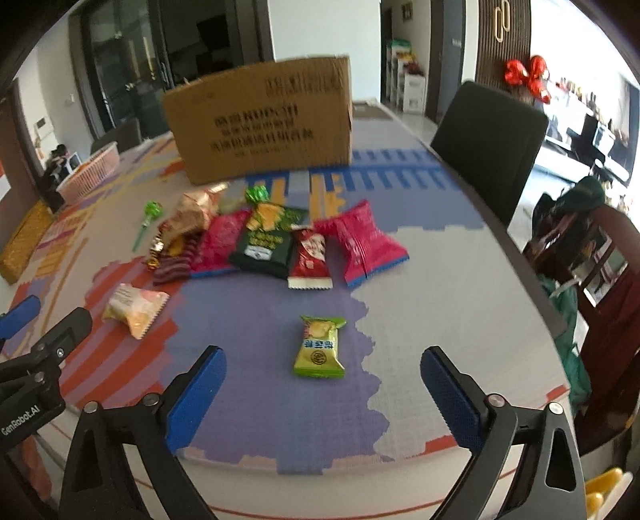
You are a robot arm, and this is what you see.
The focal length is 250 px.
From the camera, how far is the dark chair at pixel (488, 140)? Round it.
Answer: ~51 centimetres
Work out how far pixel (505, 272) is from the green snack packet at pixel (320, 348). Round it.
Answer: ~19 centimetres
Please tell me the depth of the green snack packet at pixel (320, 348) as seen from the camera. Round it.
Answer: ~15 centimetres
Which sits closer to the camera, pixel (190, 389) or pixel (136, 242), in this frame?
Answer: pixel (190, 389)
